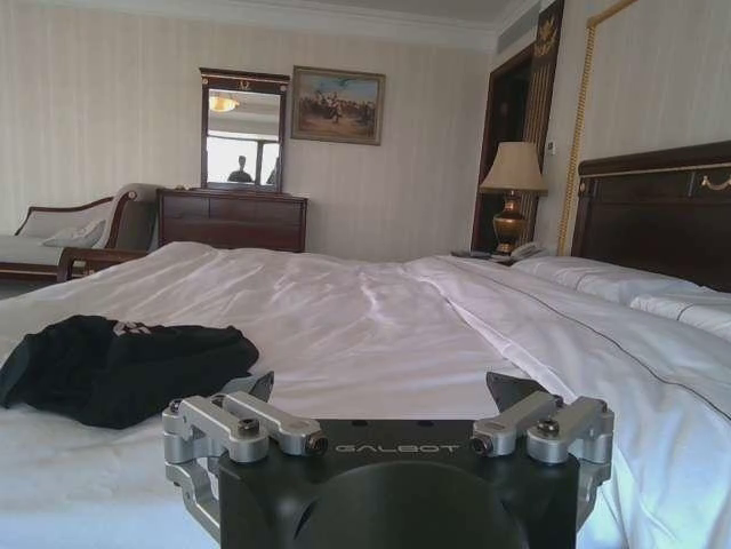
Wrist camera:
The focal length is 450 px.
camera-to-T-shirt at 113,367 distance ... 59 cm
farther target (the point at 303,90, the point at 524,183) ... the point at 303,90
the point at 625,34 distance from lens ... 220 cm
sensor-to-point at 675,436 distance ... 54 cm
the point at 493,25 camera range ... 387 cm
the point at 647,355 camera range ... 75 cm
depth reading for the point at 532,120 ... 306 cm
